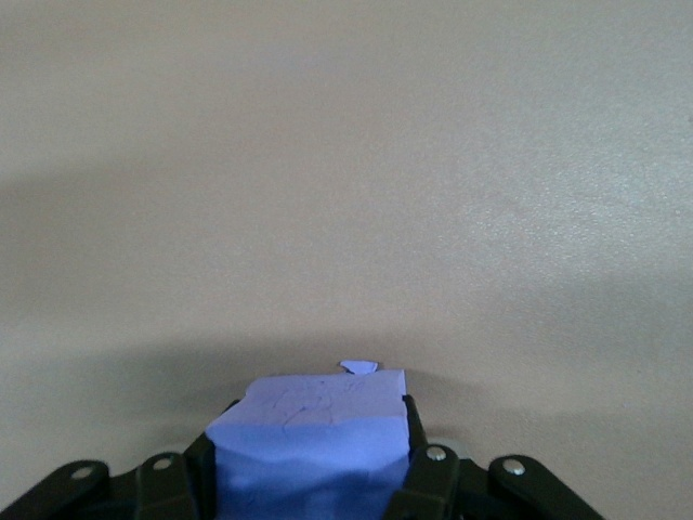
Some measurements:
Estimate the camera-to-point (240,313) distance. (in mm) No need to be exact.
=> Around 181 mm.
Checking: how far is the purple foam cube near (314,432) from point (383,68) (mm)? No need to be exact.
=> Around 146 mm.
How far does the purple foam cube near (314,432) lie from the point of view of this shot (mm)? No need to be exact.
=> Around 113 mm.
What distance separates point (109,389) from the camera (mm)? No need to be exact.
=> Around 189 mm.
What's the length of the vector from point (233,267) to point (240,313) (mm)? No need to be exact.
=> Around 21 mm.
